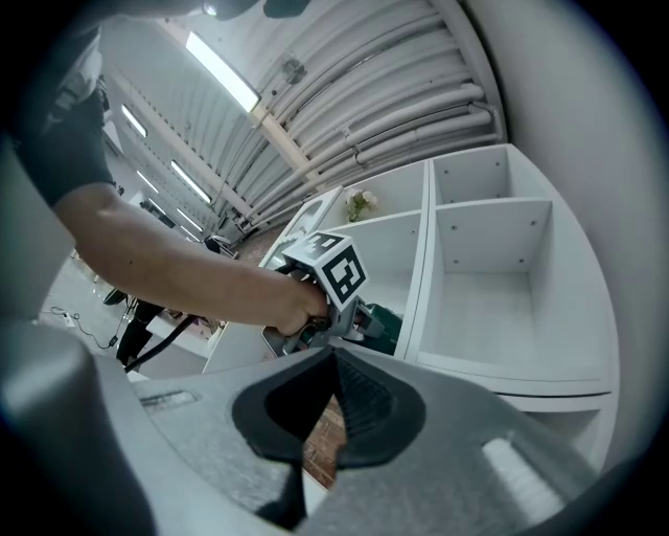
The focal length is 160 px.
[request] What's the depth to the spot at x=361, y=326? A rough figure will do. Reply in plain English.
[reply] Somewhere near 22 centimetres.
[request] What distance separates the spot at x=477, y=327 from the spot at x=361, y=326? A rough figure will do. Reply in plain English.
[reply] About 36 centimetres, straight-line.
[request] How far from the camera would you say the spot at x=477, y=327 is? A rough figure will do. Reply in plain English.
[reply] 32 centimetres.
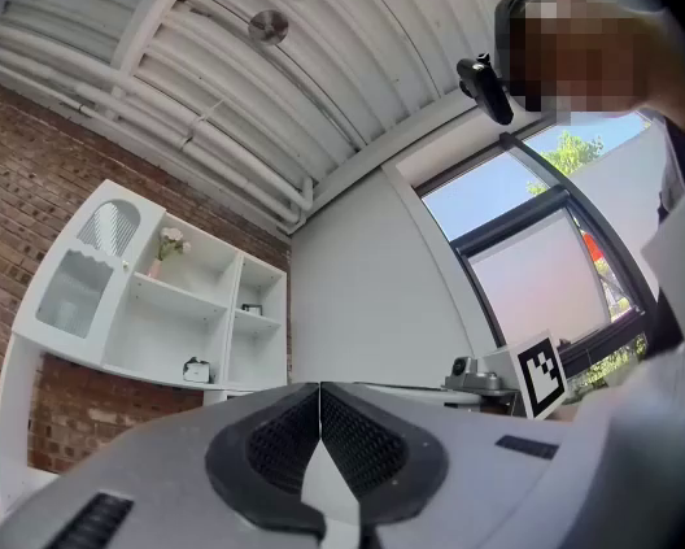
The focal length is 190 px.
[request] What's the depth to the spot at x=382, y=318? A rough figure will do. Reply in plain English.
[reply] Somewhere near 104 centimetres.
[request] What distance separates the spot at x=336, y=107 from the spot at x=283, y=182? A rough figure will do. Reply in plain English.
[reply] About 77 centimetres, straight-line.
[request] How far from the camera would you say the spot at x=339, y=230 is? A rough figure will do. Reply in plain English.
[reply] 155 centimetres.
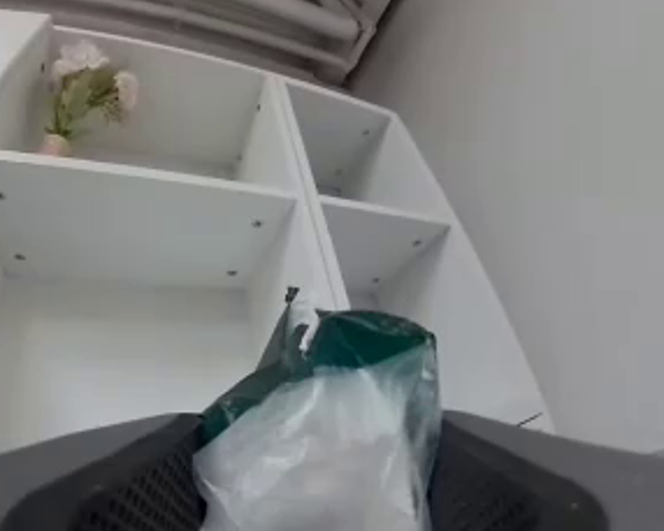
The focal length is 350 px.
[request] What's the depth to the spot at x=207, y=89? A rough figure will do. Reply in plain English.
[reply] Somewhere near 59 centimetres.
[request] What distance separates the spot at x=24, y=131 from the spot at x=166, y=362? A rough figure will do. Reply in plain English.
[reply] About 42 centimetres, straight-line.
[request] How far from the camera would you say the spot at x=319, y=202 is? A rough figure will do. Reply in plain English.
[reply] 46 centimetres.
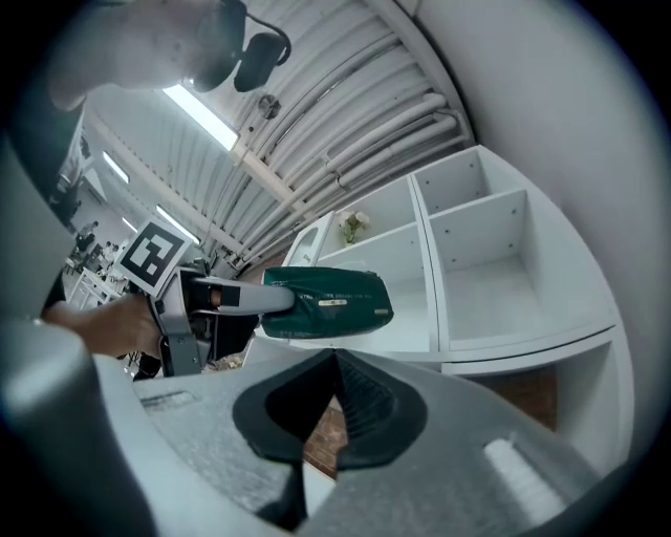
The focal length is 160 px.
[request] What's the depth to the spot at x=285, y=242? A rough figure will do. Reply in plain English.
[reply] Somewhere near 227 centimetres.
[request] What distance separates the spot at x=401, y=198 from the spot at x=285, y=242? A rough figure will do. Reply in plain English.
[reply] About 192 centimetres, straight-line.
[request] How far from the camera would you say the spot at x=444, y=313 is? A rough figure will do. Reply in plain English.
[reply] 23 centimetres.
